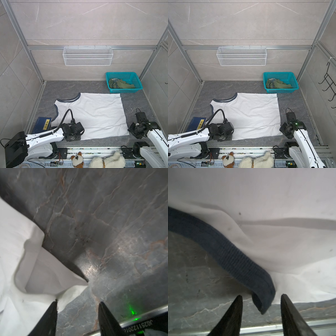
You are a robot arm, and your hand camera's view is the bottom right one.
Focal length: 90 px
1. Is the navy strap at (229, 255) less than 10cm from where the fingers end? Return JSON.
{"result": true}
